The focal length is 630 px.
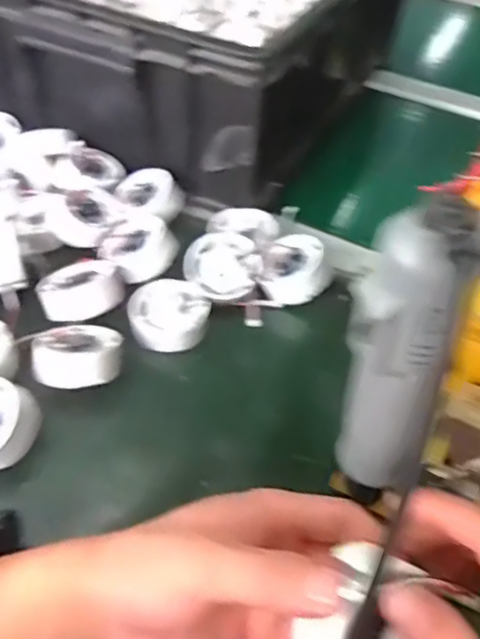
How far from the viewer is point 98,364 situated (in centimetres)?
43.1

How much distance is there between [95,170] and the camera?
0.568 m

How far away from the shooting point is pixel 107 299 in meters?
0.473

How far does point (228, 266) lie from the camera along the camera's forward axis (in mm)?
504

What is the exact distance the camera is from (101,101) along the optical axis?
1.926 feet

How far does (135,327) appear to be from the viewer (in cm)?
48.1

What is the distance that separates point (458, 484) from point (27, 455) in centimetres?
26.4

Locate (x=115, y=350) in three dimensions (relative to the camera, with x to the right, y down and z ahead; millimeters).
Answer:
(-86, 21, 438)

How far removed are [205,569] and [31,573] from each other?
89 mm

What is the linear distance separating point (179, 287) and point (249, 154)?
5.14 inches

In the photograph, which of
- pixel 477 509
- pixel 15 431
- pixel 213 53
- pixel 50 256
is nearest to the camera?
pixel 477 509

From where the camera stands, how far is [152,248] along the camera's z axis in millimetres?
503

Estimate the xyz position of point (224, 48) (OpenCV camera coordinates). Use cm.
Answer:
(-1.2, -20.8, 46.5)

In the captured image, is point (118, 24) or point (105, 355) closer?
point (105, 355)

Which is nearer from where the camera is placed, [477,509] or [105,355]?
[477,509]

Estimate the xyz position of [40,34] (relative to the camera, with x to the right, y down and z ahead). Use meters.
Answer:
(-0.172, -0.244, 0.522)

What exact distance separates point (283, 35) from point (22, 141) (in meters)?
0.272

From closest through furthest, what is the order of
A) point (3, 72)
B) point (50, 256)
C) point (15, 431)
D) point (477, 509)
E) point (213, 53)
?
1. point (477, 509)
2. point (15, 431)
3. point (213, 53)
4. point (50, 256)
5. point (3, 72)

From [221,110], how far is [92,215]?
14.3 cm

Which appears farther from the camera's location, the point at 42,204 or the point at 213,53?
the point at 42,204

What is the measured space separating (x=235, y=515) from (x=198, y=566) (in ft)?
0.119

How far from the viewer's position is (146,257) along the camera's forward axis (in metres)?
0.500

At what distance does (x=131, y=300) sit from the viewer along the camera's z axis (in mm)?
486
